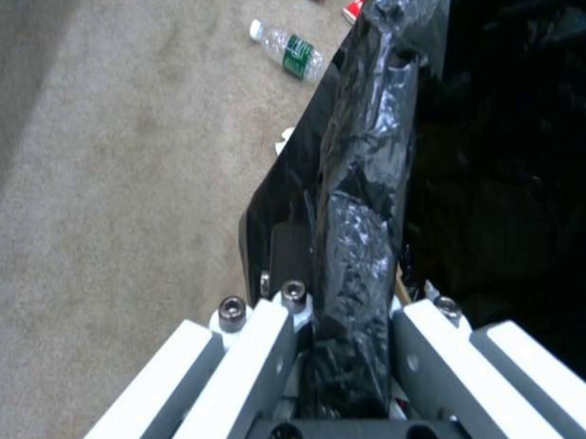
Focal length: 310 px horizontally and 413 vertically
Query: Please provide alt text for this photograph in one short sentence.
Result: A robotic gripper is positioned at the edge of a black plastic bag above a carpeted floor with a plastic bottle nearby.
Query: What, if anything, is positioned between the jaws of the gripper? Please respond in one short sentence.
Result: A section of shiny black plastic is between the jaws of the gripper.
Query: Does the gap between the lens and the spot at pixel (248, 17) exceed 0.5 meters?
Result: yes
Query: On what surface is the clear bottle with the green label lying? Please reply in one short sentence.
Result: The bottle is lying on the beige carpet.
